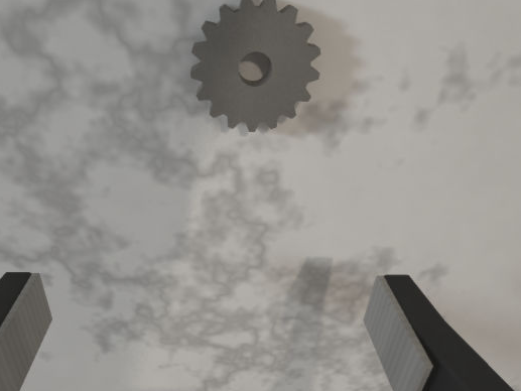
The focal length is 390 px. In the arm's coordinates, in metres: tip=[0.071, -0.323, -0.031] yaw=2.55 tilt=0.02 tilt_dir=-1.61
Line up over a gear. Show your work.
Gear: at (247, 38)
Where the gripper would land: (211, 223)
Gap right in the image ≈ 0.010 m
Gap up in the image ≈ 0.068 m
Image right, in the arm's axes = (cos(yaw), sin(yaw)) = (cos(2.55), sin(2.55)) = (-0.830, 0.558)
Image up, in the arm's axes = (-sin(yaw), cos(yaw)) = (-0.558, -0.830)
Move = gap right * image right + gap up * image up = 0.010 * (-0.830, 0.558) + 0.068 * (-0.558, -0.830) = (-0.046, -0.051) m
New position = tip + move = (0.071, -0.323) + (-0.046, -0.051) = (0.025, -0.374) m
Distance to move = sqrt((-0.046)^2 + (-0.051)^2) = 0.069 m
Lined up before the move (within 0.02 m)? 0.069 >= 0.02, so no
